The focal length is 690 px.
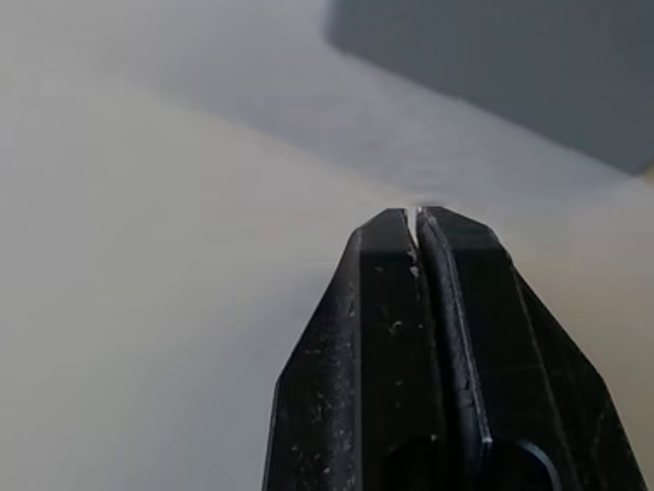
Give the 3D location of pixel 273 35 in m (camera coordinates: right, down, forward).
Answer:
(-0.010, -0.040, 0.127)

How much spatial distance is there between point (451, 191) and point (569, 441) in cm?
7.0

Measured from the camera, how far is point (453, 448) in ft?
0.205

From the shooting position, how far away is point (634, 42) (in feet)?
0.332

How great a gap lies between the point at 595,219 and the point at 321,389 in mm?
81

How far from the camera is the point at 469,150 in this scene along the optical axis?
0.417ft

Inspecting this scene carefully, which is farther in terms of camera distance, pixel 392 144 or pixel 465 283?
pixel 392 144

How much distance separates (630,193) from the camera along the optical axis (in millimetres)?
128

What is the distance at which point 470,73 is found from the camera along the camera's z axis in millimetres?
122

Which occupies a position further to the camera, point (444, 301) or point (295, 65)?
point (295, 65)

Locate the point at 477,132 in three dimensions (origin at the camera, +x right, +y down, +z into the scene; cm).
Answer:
(2.9, -2.2, 12.9)

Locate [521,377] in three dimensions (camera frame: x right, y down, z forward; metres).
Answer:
(0.018, 0.012, 0.062)

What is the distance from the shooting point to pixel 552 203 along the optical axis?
0.412 ft

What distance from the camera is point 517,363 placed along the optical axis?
0.063 metres

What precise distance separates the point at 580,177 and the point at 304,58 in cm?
5.7

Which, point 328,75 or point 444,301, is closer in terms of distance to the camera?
point 444,301

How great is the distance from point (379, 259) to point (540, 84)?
62 mm

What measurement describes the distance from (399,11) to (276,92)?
1.05 inches

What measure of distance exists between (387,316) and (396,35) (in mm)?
69

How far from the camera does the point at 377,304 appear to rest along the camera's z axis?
6.9 centimetres

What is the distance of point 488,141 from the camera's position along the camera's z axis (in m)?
0.128
